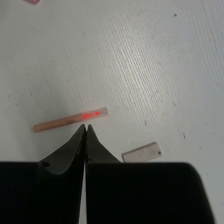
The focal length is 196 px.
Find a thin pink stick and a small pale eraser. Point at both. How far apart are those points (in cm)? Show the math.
Thin pink stick: pixel (71, 118), depth ≈ 29.0 cm
Small pale eraser: pixel (141, 152), depth ≈ 28.6 cm
Gap in the image plane ≈ 11.4 cm
Depth gap = 29.0 − 28.6 = 0.4 cm
Distance = √(gap in the image plane² + depth gap²) = √(11.4² + 0.4²) = 11.4 cm
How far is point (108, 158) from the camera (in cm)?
8.6
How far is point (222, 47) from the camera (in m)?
0.280
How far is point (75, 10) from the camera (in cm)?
28.6
